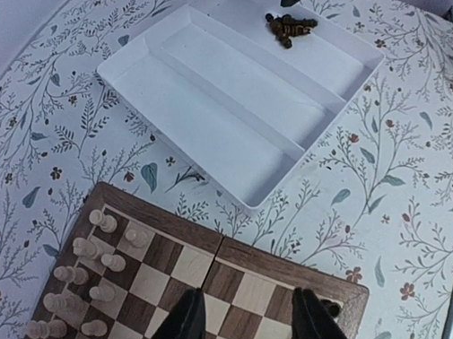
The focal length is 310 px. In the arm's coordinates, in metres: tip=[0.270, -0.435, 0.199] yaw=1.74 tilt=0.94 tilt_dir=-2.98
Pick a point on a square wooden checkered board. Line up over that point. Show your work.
Square wooden checkered board: at (247, 282)
Spot straight below the gripper: (247, 299)
Error right in the picture: about -0.001 m
Error up in the picture: about 0.014 m
Picture right, in the arm's axes = (cos(yaw), sin(yaw)) = (cos(1.74), sin(1.74)) = (-0.168, 0.986)
Picture up, in the arm's axes = (-sin(yaw), cos(yaw)) = (-0.986, -0.168)
Move = error right * picture right + error up * picture up = -0.001 * (-0.168, 0.986) + 0.014 * (-0.986, -0.168) = (-0.014, -0.003) m
Target = tip + move = (0.270, -0.435) + (-0.014, -0.003) = (0.256, -0.438) m
Length of the move = sqrt((-0.014)^2 + (-0.003)^2) = 0.014 m
Lined up before moving (within 0.02 m)? 0.014 < 0.02, so yes
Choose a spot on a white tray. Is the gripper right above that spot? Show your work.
White tray: at (241, 103)
Spot straight below the gripper: (247, 299)
Error right in the picture: about -0.006 m
Error up in the picture: about 0.216 m
Picture right, in the arm's axes = (cos(yaw), sin(yaw)) = (cos(1.74), sin(1.74)) = (-0.168, 0.986)
Picture up, in the arm's axes = (-sin(yaw), cos(yaw)) = (-0.986, -0.168)
Move = error right * picture right + error up * picture up = -0.006 * (-0.168, 0.986) + 0.216 * (-0.986, -0.168) = (-0.212, -0.042) m
Target = tip + move = (0.270, -0.435) + (-0.212, -0.042) = (0.058, -0.477) m
Length of the move = sqrt((-0.212)^2 + (-0.042)^2) = 0.216 m
Lined up (within 0.02 m)? 0.216 >= 0.02, so no
